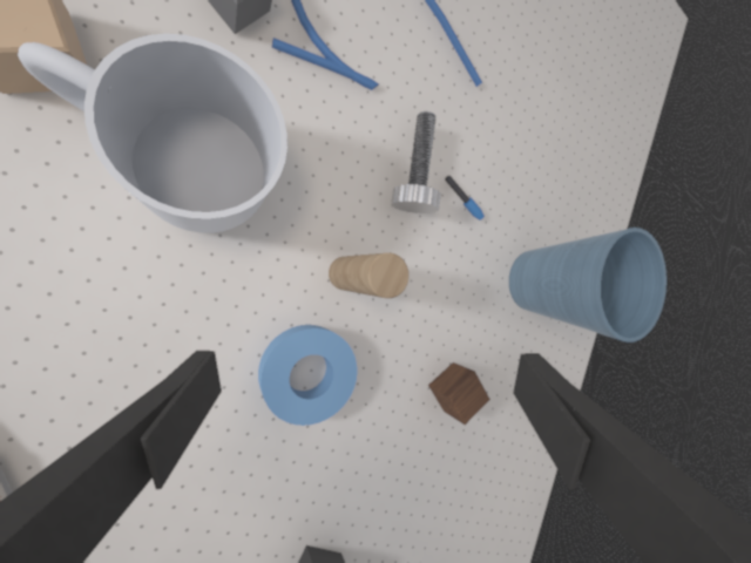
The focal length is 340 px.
Distance from the claw tips to the block @ (459, 392) is estimated at 0.193 m.
Distance from the claw tips to the cylinder is estimated at 0.087 m.
Distance from the claw tips to the cup @ (576, 283) is estimated at 0.223 m.
Distance from the claw tips to the plug is estimated at 0.236 m.
Distance from the claw tips to the roll of tape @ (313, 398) is estimated at 0.148 m.
